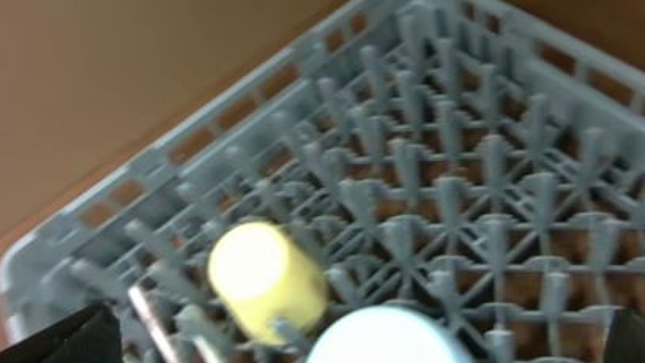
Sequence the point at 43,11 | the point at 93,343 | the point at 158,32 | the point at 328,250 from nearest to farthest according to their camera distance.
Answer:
the point at 93,343 → the point at 328,250 → the point at 43,11 → the point at 158,32

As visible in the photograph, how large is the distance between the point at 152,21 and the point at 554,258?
0.470 m

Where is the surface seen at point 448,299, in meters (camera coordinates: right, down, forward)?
(0.098, 0.090, 0.393)

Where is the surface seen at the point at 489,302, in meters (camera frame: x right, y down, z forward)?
(0.135, 0.097, 0.408)

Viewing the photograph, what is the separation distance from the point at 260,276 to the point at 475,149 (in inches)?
9.86

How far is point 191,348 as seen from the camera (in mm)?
456

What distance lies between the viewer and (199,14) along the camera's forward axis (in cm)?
59.1

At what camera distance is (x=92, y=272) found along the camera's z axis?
460 mm

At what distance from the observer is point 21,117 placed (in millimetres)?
555

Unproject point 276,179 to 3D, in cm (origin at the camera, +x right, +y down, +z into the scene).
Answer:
(-4.6, -0.3, 53.4)

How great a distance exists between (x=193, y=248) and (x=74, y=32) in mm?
251

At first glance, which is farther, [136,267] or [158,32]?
[158,32]

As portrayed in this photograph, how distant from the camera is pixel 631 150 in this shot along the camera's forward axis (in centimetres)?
41.2

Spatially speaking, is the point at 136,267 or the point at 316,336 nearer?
the point at 316,336

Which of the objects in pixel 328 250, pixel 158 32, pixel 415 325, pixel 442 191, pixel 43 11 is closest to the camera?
pixel 415 325

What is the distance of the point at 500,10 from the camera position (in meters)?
0.444

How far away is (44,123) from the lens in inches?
22.56

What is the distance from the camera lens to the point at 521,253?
415mm

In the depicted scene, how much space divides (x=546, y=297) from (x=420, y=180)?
6.96 inches

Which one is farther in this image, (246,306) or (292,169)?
(292,169)

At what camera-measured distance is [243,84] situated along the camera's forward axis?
19.43 inches

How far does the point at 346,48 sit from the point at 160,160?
0.722 feet

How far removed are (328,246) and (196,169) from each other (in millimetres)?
156
